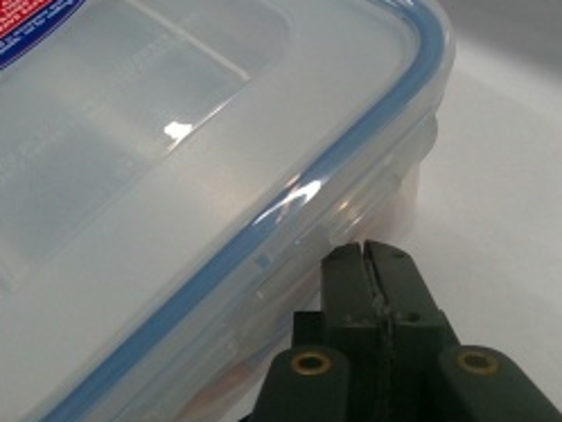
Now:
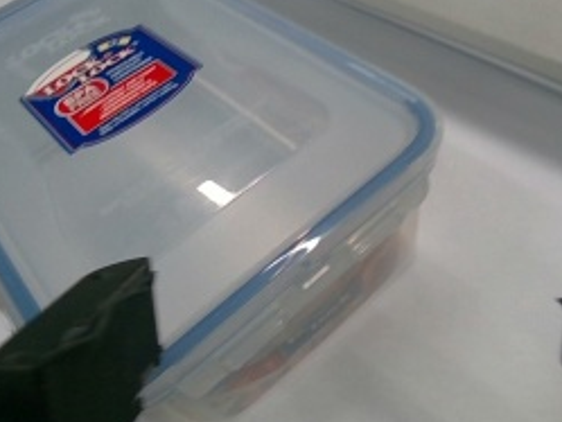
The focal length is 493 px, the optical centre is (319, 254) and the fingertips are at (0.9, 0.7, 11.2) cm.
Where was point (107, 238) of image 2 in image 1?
out of view
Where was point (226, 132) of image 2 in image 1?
[150, 66]
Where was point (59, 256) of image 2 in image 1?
out of view
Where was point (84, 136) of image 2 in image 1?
out of view
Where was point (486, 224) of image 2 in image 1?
[502, 170]
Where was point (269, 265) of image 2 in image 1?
[231, 243]
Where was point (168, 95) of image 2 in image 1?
[59, 17]
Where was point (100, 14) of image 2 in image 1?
out of view
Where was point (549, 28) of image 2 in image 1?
out of view
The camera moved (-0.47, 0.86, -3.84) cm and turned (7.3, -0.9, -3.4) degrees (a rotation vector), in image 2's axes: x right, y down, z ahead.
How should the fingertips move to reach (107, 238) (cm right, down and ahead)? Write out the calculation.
Match in image 1: out of view, so can't triangulate
Depth ≈ 13.9 cm
Right of the camera = (x - centre x) · depth / focal length = (107 - 319) · 13.9 / 493 = -6.0 cm
Down from the camera = (y - centre y) · depth / focal length = (238 - 254) · 13.9 / 493 = -0.5 cm
From the fingertips = (right, down, depth) - fingertips = (-6.0, -0.5, 13.9) - (0.9, 0.7, 11.2) = (-6.9, -1.2, 2.7) cm
Between the fingers? no
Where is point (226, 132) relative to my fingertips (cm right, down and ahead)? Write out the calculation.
Match in image 1: (150, 66)
Lens distortion: small
Corrected for the turn = (150, 66) rotated by (-7.3, 0.9, 3.4) degrees = (174, 127)
Shift in x = 174 - 226 = -52 px
Pixels from centre = 174 - 319 = -145 px
Depth = (focal length · move right - pixels from centre · move ahead) / shift = (493 · (-0.47) - (-145) · (-3.84)) / (-52) = (-231.71 - 556.8) / (-52) = -788.51 / (-52) = 15.2 cm
Right of the camera = (x - centre x) · depth / focal length = (226 - 319) · 15.2 / 493 = -2.9 cm
Down from the camera = (y - centre y) · depth / focal length = (132 - 254) · 15.2 / 493 = -3.8 cm
From the fingertips = (right, down, depth) - fingertips = (-2.9, -3.8, 15.2) - (0.9, 0.7, 11.2) = (-3.8, -4.5, 4.0) cm
Between the fingers? no
